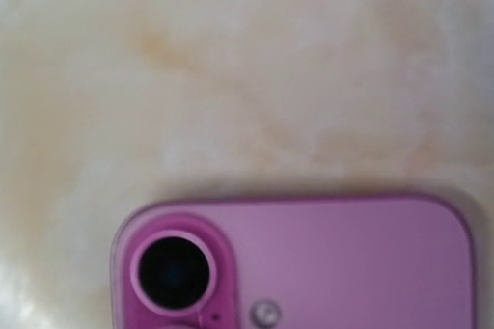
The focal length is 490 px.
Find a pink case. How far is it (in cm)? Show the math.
Pixel: (368, 278)
Endpoints: (113, 292), (473, 292)
Apparent size = 473 - 113 = 360 px
Real size ≈ 6.7 cm
Distance = focal length · real size / apparent size = 490 · 6.7 / 360 = 9.1 cm
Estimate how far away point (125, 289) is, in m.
0.087
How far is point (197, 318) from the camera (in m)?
0.084
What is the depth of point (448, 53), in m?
0.109
